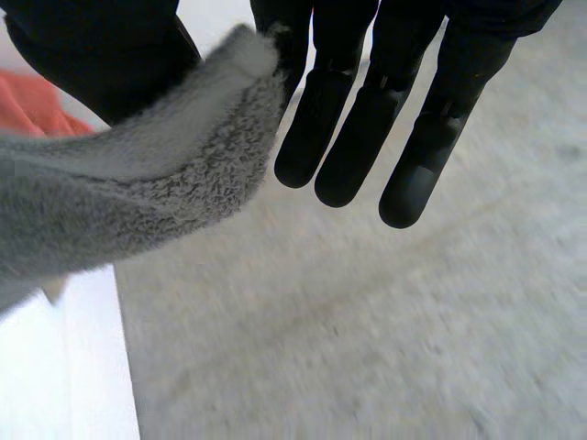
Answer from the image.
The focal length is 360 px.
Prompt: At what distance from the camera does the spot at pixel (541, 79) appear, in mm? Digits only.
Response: 877

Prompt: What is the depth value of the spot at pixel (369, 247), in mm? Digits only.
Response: 771

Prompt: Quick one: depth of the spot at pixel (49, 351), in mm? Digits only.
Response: 566

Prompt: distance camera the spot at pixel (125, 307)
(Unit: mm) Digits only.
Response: 840

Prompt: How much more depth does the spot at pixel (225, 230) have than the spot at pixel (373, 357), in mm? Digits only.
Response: 217

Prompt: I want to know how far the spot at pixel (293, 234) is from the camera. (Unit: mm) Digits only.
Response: 830

